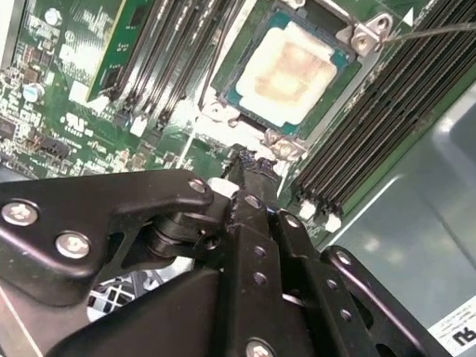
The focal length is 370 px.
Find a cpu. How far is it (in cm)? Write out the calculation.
Location: (296, 64)
Endpoints: (260, 115), (313, 36)
Size in the image = sqrt((313 - 260)^2 + (115 - 36)^2) = 95 px
True size: about 4.8 cm
Distance from the camera = focal length * true size / size in the image = 370 * 4.8 / 95 = 18.7 cm
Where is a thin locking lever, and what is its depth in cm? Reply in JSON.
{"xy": [452, 29], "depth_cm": 18.3}
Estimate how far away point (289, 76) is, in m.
0.195
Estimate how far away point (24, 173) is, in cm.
24.6
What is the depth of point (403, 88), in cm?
20.1
